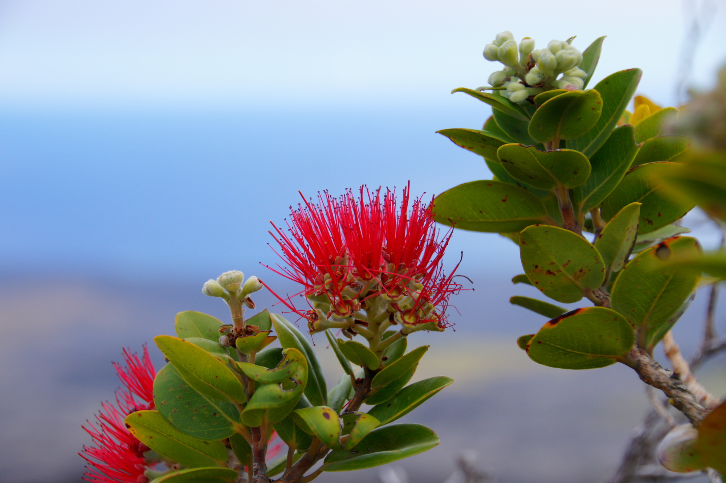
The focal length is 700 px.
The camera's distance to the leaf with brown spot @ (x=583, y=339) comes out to 268 mm.
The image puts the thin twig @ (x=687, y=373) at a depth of 344 mm.
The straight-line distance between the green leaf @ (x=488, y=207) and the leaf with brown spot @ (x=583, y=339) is 73 mm.
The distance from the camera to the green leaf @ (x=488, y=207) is 311 mm.
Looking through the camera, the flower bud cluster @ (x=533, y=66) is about 310 mm away.
